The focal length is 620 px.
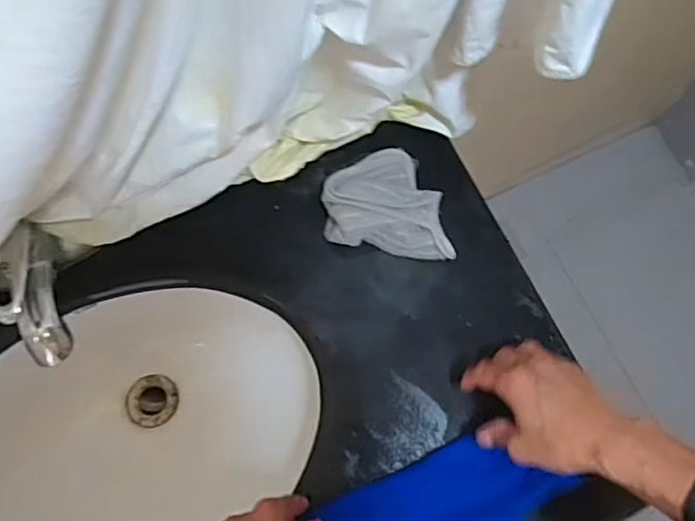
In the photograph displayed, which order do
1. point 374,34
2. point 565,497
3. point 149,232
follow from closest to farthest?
point 374,34 → point 565,497 → point 149,232

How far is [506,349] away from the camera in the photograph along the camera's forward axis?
0.565m

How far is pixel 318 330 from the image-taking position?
2.082 ft

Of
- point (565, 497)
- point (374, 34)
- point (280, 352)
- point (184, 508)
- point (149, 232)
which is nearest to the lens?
point (374, 34)

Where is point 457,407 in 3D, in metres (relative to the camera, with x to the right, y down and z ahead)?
(0.107, 0.141, 0.604)

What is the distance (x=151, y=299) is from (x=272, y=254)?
0.685 ft

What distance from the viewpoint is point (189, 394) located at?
77.7 centimetres

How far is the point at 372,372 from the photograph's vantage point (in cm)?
62.0

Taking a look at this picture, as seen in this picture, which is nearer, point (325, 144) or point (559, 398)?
point (559, 398)

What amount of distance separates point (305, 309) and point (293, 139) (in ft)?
0.589

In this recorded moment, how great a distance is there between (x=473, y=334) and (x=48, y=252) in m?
0.424

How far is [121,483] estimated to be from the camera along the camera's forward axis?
0.703 meters

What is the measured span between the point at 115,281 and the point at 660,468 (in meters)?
0.517

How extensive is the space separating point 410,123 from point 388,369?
10.54 inches

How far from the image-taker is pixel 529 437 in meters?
0.481

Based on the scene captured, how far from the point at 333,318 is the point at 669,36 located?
1.202 metres

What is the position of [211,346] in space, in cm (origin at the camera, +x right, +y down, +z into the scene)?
(-16.8, 10.6, 79.1)

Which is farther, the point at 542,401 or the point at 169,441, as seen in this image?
the point at 169,441

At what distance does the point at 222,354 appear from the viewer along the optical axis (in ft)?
2.591

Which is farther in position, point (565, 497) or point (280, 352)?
point (280, 352)

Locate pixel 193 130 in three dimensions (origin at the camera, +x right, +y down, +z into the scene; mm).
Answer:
(-143, -122, 577)

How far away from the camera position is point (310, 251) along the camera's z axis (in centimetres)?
65.6

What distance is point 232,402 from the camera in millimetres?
782
